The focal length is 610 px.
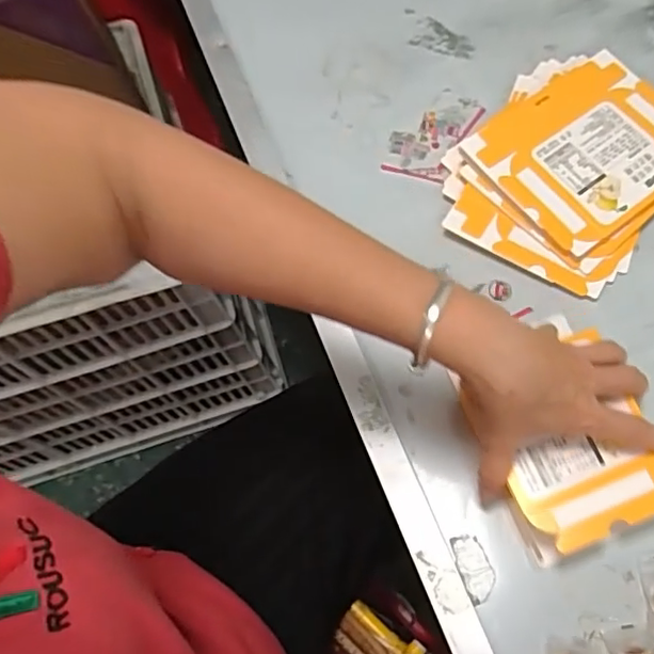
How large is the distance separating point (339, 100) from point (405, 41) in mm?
93

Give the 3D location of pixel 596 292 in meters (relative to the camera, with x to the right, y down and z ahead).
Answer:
(0.214, -0.027, 0.455)

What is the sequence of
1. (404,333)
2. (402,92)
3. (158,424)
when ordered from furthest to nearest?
1. (158,424)
2. (402,92)
3. (404,333)

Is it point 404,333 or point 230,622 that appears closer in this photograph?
point 404,333

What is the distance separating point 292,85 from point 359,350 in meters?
0.308

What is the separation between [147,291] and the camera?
81.9cm

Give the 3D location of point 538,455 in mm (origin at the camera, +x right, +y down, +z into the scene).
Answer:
(139, 84, 370)

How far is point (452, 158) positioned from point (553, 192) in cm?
9.3

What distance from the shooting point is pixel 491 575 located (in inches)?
14.59

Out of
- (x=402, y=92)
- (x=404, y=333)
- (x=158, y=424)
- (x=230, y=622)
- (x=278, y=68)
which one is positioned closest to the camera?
(x=404, y=333)

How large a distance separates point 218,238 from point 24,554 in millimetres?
158

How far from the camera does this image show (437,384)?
439 mm

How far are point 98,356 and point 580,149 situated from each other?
693 mm

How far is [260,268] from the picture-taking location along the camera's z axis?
0.322m

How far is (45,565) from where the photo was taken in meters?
0.247

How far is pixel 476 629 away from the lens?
14.08 inches

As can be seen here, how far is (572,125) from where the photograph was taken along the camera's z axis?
51.1 cm

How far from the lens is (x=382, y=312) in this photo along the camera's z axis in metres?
0.323

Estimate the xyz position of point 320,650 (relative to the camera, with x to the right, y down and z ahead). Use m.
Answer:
(-0.005, 0.262, 0.462)

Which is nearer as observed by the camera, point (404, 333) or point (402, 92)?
point (404, 333)

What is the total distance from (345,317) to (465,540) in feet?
0.583

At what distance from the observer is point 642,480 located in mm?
347
